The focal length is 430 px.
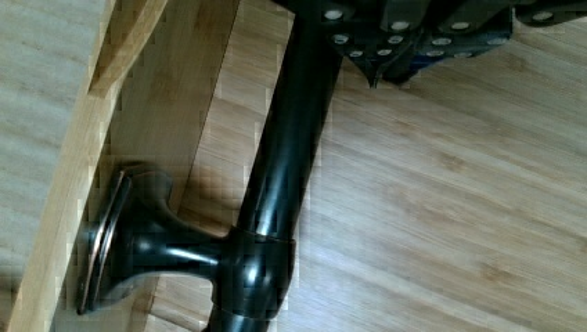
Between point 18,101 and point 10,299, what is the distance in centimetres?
9.9

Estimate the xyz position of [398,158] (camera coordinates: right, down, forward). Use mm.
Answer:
(49, -2, 214)

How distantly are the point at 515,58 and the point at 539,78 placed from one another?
0.59 inches

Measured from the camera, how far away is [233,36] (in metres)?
0.219

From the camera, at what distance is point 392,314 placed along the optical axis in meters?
0.209

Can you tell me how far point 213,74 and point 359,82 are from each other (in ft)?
0.239

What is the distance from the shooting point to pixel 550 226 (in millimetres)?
208

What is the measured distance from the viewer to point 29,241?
21.3 centimetres

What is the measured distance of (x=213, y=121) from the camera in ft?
0.711

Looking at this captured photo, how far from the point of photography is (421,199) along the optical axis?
21.2 centimetres

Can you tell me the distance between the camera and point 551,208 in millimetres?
208

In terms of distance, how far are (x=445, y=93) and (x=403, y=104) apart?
0.070ft

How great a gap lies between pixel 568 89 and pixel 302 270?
0.160 m

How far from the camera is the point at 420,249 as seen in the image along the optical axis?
0.210m

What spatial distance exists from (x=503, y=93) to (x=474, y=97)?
1.4 cm

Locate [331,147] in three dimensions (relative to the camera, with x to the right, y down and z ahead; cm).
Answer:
(1.6, -0.7, 21.6)

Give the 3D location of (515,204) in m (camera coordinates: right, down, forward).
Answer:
(0.105, 0.021, 0.210)

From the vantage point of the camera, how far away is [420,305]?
8.20 inches
